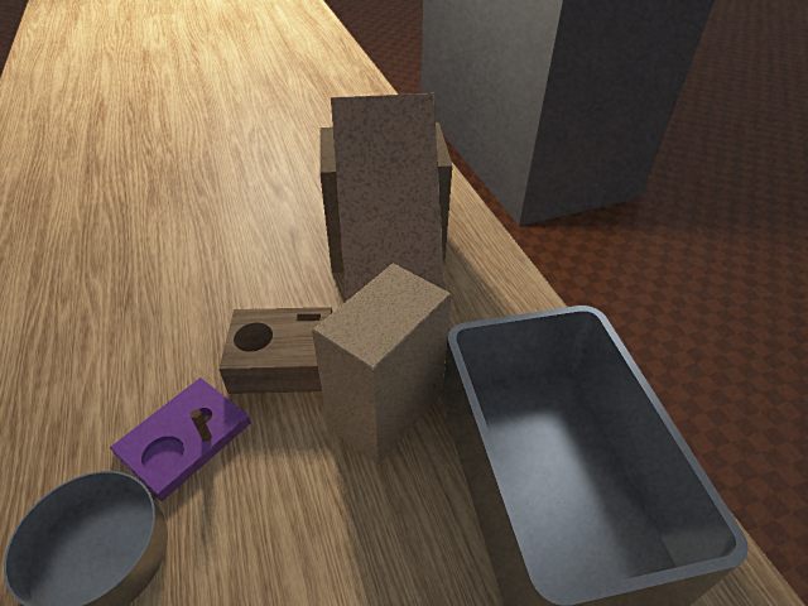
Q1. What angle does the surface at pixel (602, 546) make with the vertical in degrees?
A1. 90

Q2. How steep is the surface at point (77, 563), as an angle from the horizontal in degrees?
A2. 0

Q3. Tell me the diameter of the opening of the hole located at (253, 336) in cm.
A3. 2.9

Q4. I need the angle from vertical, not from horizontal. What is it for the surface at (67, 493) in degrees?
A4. 1

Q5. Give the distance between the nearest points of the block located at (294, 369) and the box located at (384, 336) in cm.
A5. 2.1

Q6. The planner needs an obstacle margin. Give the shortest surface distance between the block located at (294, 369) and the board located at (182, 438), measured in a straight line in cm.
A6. 0.6

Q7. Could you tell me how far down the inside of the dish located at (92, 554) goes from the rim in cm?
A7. 2.4

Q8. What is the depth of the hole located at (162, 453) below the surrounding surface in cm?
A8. 0.5

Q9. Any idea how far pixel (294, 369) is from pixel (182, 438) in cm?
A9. 8.8

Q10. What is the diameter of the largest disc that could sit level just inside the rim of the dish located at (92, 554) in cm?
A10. 7.6

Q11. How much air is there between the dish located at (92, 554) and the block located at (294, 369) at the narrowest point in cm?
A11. 8.7

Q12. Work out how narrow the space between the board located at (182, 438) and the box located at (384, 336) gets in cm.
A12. 5.6

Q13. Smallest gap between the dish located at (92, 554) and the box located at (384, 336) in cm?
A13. 11.5

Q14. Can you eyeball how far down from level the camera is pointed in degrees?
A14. 45

